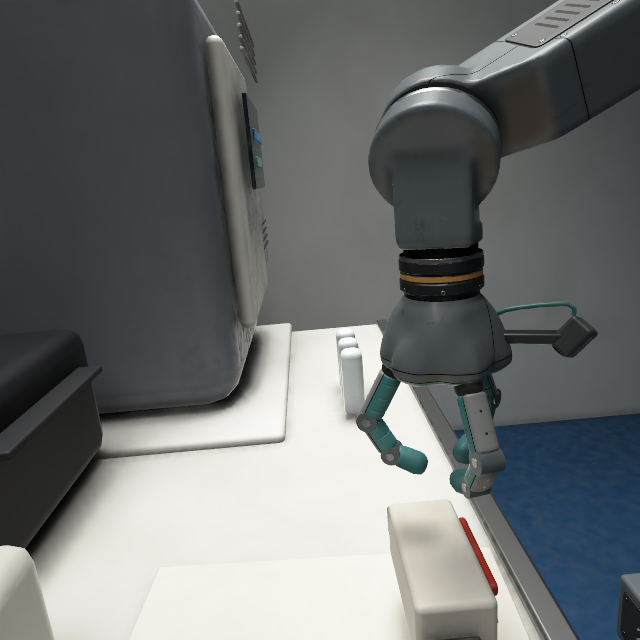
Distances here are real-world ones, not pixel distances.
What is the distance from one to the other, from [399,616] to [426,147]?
0.41 m

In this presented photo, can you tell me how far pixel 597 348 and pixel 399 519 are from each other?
244.7 centimetres

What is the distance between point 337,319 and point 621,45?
2.15 meters

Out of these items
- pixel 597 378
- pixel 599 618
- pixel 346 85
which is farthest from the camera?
pixel 597 378

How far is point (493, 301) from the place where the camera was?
96.62 inches

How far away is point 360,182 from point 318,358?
1.29m

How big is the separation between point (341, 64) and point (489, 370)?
6.918 feet

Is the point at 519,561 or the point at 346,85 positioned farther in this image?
the point at 346,85

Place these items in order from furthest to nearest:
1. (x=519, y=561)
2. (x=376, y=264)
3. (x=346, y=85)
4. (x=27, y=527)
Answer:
1. (x=376, y=264)
2. (x=346, y=85)
3. (x=27, y=527)
4. (x=519, y=561)

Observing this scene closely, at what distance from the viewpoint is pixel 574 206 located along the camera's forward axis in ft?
7.72

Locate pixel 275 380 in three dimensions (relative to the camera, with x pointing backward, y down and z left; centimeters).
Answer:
(-106.6, 12.2, 9.0)

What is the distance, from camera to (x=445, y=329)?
353mm

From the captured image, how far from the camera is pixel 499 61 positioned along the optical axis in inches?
13.01

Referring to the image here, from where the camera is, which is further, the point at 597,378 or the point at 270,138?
the point at 597,378

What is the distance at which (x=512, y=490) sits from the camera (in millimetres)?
2101

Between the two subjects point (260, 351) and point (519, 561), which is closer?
point (519, 561)

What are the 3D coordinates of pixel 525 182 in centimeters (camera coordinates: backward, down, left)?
(-231.9, -60.4, -90.2)

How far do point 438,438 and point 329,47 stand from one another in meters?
1.87

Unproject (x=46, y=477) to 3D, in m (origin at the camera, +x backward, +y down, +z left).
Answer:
(-0.645, 0.192, 0.334)

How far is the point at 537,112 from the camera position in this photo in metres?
0.33

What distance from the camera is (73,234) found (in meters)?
0.84

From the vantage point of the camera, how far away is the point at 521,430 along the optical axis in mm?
2560

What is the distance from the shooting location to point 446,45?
7.104 ft
